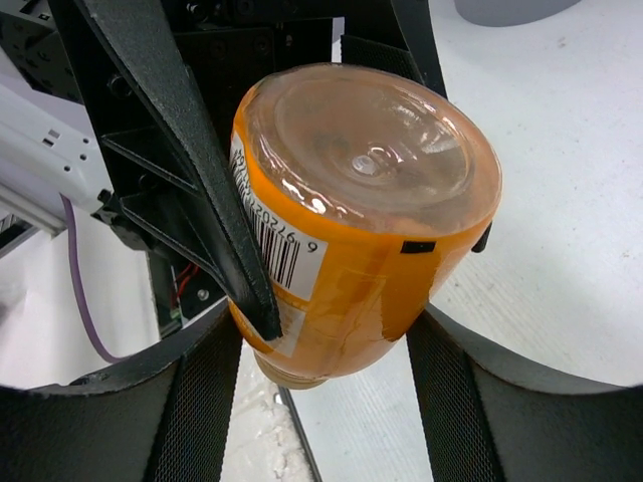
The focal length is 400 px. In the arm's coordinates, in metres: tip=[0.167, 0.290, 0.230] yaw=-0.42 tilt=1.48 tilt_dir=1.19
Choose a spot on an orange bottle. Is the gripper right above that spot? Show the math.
Orange bottle: at (369, 183)
Going straight down, the gripper lands at: (325, 294)
Gap right in the picture ~ 0.039 m
Gap up in the picture ~ -0.012 m, after correcting for the viewing angle (in raw pixels, the point is above the landing spot)
Picture right, in the arm's axes = (cos(yaw), sin(yaw)) = (cos(-0.42), sin(-0.42)) = (0.913, -0.408)
Picture up, in the arm's axes = (-sin(yaw), cos(yaw)) = (0.408, 0.913)
Move = gap right * picture right + gap up * picture up = 0.039 * (0.913, -0.408) + (-0.012) * (0.408, 0.913) = (0.031, -0.027) m
New position = tip + move = (0.167, 0.290) + (0.031, -0.027) = (0.198, 0.263) m
Distance to move = sqrt(0.031**2 + (-0.027)**2) = 0.041 m
Lined up (within 0.02 m)? 0.041 >= 0.02, so no
